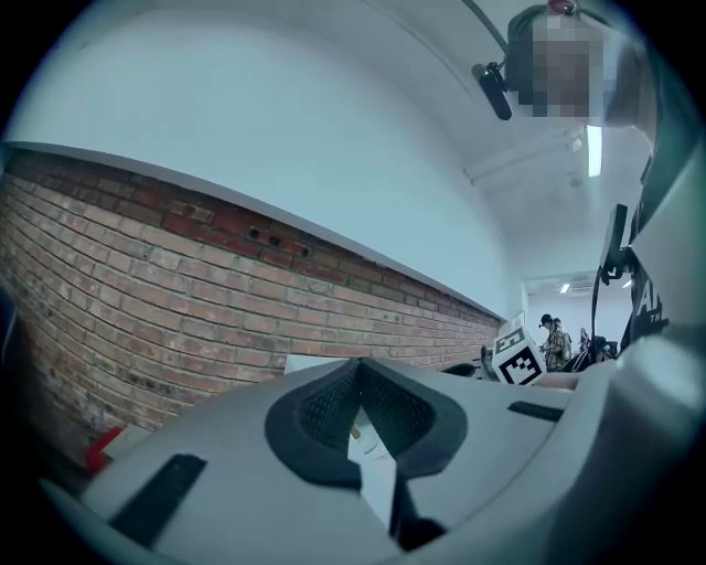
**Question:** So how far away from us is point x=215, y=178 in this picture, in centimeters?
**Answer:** 34.0 centimeters.

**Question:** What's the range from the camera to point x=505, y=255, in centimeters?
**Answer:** 233.2 centimeters.

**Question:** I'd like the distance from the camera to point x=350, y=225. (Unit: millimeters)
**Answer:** 579 millimeters.

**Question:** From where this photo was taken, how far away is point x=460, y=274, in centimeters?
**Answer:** 106.4 centimeters.

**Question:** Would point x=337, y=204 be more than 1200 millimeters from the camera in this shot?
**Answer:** No.

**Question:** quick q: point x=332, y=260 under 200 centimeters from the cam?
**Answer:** Yes.

